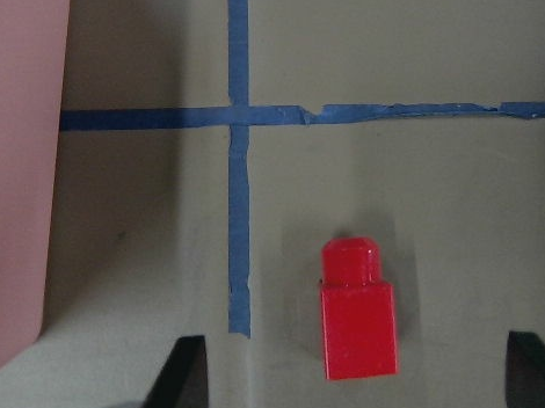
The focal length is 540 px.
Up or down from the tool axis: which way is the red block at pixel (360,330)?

down

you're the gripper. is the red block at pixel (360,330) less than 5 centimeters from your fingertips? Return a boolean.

false

